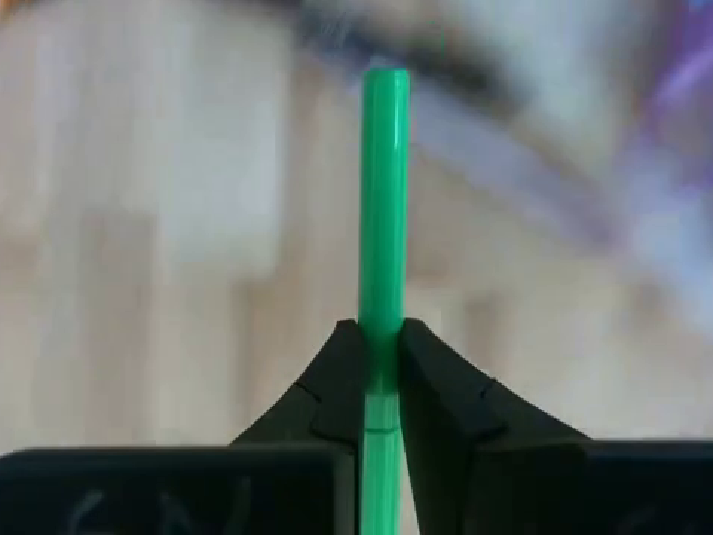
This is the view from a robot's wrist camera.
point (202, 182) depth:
179 millimeters.
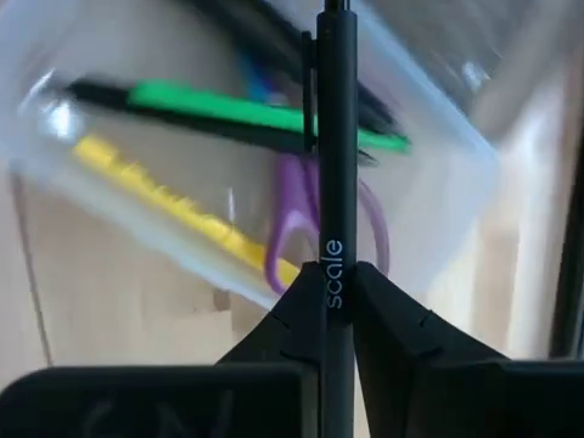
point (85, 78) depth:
170 millimeters.
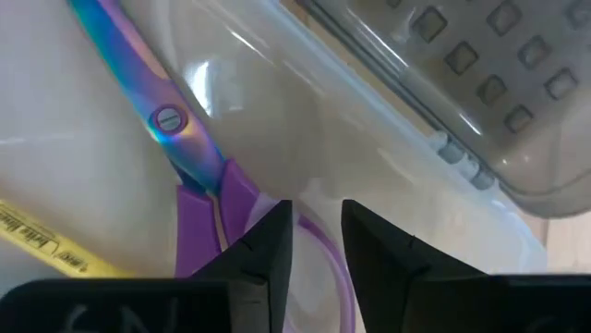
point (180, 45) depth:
100 millimeters.
